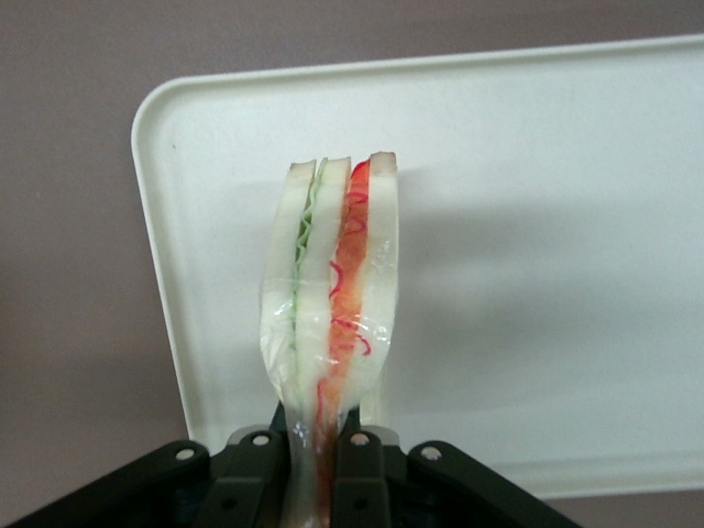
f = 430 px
(1) How far apart are the sandwich at (330, 319) and the spot at (286, 129) in real space, point to point? No need to be exact. Answer in a sentence.
Solution: I get 129 mm.
(2) What's the depth to the tray at (573, 274)? No need to be exact. Tell me briefly.
Solution: Around 248 mm.
(3) How far away does the sandwich at (330, 319) sit from the point where this was shot? No need to be exact. Tell me briefly.
Solution: Roughly 141 mm from the viewpoint.
(4) Estimate the distance between the camera and the spot at (627, 263). No need to be exact. Tell me briefly.
Solution: Depth: 246 mm.
(5) what is distance of the spot at (286, 129) to the camera
No need to be exact. Tell me briefly.
Solution: Somewhere near 228 mm.
(6) When you look at this photo, can you tell me which of the two, the spot at (329, 253) or the spot at (242, 377), is positioned farther away from the camera that took it? Answer in a sentence.
Solution: The spot at (242, 377) sits farther back.
(7) From where this photo was taken, how far away is the spot at (315, 30)? No need to be exact. Tell me briefly.
Solution: 217 mm.
(8) Find the distance between the spot at (627, 263) and the tray at (573, 274). No need to be exact. Tell me briefly.
Solution: Best guess: 31 mm.
